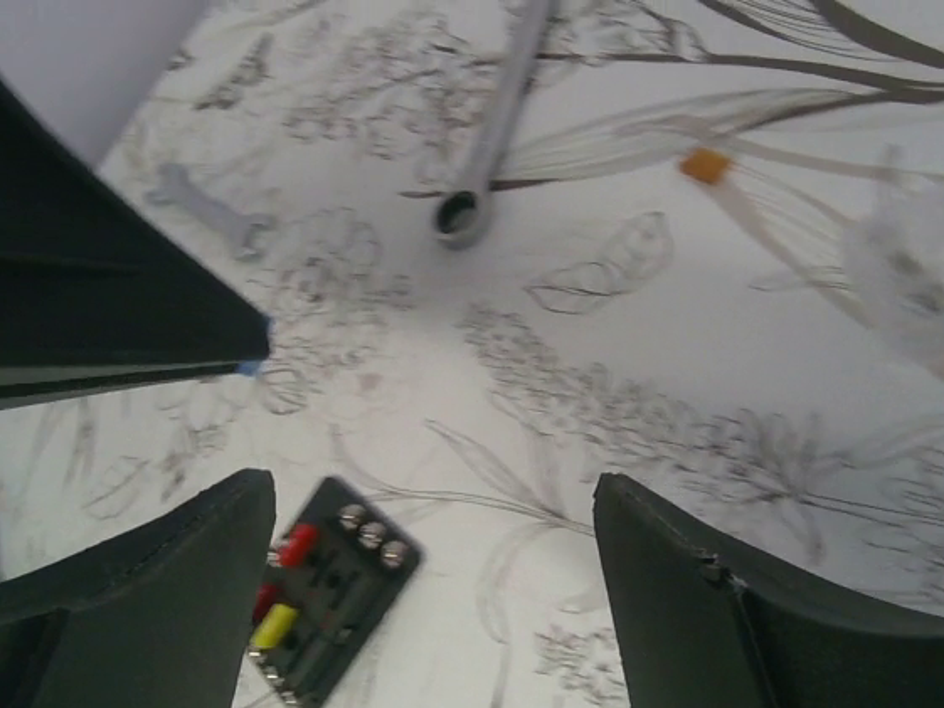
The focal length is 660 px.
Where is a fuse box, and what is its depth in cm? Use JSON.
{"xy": [328, 589], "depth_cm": 26.9}
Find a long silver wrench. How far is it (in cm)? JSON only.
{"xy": [500, 121], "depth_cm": 35.1}
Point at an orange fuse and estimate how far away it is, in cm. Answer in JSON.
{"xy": [704, 165], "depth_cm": 28.1}
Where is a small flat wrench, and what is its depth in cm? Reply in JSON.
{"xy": [211, 206], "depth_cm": 47.7}
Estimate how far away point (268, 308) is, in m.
0.399
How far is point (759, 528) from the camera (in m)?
0.217
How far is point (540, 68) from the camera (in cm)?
36.0
